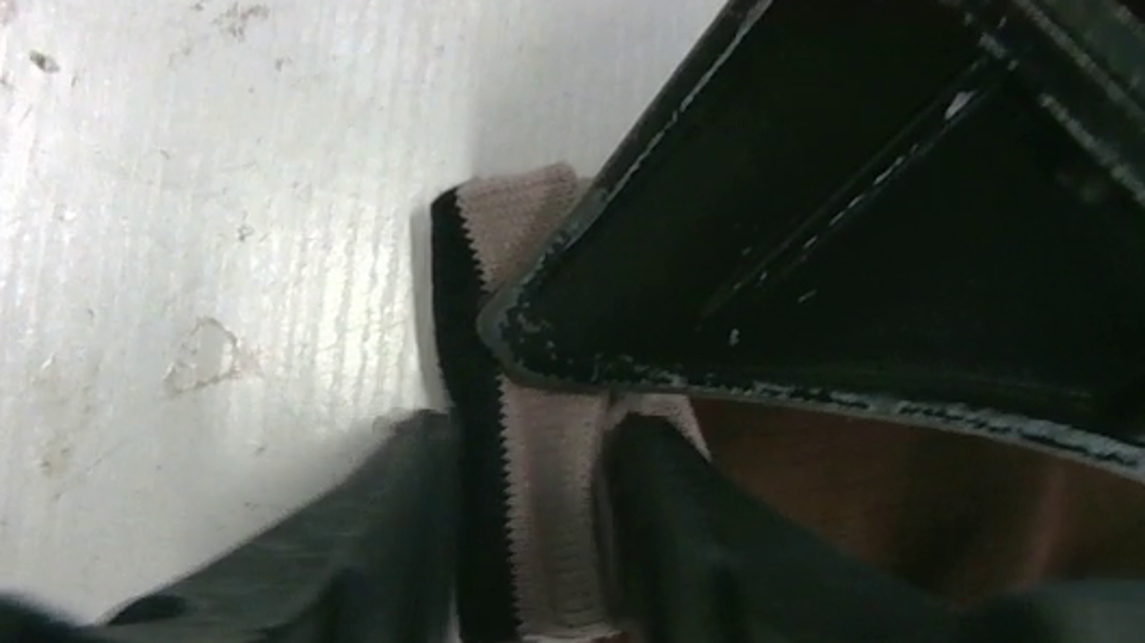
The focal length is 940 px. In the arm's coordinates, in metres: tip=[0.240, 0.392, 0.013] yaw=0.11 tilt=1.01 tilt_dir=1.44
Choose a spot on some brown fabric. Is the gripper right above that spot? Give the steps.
Brown fabric: pixel (964, 514)
Spot straight below the gripper: (534, 434)
Offset right in the picture ≈ 0.083 m
Offset up in the picture ≈ -0.015 m
Picture right, in the arm's axes = (cos(yaw), sin(yaw)) = (cos(0.11), sin(0.11)) = (0.994, 0.110)
Picture up, in the arm's axes = (-sin(yaw), cos(yaw)) = (-0.110, 0.994)
Move = offset right × picture right + offset up × picture up = 0.083 × (0.994, 0.110) + (-0.015) × (-0.110, 0.994) = (0.084, -0.006) m
Target = tip + move = (0.240, 0.392) + (0.084, -0.006) = (0.324, 0.386) m
Length of the move = √(0.084² + (-0.006)²) = 0.084 m
Lined up (within 0.02 m)? 0.084 ≥ 0.02, so no
